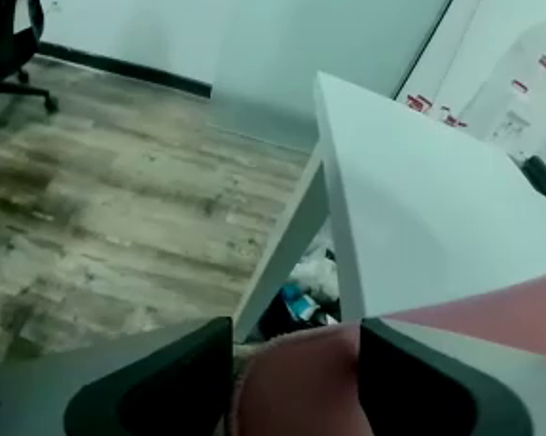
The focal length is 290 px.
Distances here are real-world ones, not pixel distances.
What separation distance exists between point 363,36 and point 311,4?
0.945 feet

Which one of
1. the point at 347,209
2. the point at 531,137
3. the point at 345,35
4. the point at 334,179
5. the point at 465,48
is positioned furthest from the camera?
the point at 531,137

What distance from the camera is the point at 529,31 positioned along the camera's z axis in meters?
1.136

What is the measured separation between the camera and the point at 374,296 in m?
0.143

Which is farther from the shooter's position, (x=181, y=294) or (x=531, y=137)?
(x=531, y=137)

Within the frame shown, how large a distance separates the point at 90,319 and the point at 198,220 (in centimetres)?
50.5

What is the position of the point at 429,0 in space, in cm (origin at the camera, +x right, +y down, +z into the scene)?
(71.5, -98.8, 97.8)

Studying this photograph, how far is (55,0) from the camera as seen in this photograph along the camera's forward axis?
1178 millimetres

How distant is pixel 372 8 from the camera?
1042mm

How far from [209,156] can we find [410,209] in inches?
49.14

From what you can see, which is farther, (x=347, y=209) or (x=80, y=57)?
(x=80, y=57)

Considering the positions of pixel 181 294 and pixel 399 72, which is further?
pixel 399 72

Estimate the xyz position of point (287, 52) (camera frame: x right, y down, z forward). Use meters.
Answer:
(0.059, -0.793, 1.231)

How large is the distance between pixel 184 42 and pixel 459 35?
159.0 cm

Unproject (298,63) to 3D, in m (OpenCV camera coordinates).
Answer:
(0.118, -0.753, 1.269)

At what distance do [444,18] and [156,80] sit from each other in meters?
1.623

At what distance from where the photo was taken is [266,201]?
4.146 ft

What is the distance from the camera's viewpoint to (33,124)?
43.99 inches

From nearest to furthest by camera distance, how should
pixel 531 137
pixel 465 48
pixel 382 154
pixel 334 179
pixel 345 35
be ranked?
pixel 334 179 < pixel 382 154 < pixel 345 35 < pixel 465 48 < pixel 531 137

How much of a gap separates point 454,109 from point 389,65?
713 mm

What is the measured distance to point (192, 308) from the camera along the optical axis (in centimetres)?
87.4

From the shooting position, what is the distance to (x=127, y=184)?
109.6 centimetres

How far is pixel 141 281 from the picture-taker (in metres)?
0.876
